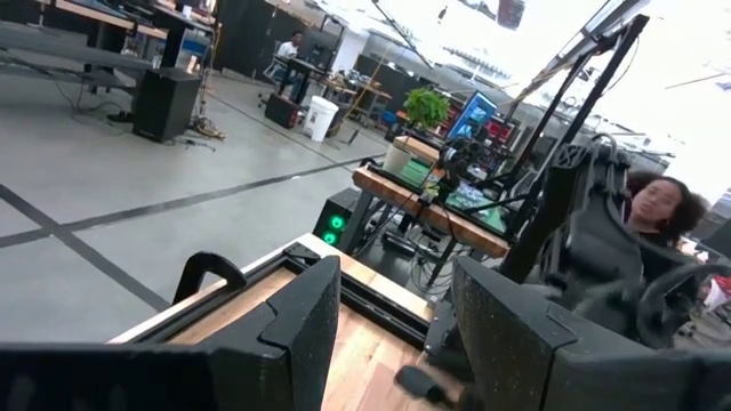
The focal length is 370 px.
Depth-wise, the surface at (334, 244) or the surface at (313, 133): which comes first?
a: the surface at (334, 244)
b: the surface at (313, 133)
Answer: a
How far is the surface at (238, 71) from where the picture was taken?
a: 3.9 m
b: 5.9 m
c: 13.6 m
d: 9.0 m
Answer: b
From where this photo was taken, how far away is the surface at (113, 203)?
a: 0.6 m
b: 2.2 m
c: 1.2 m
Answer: b
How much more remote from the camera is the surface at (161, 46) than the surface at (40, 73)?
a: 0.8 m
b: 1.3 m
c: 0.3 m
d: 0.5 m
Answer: a
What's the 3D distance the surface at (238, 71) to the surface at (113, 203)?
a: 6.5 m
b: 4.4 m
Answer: b
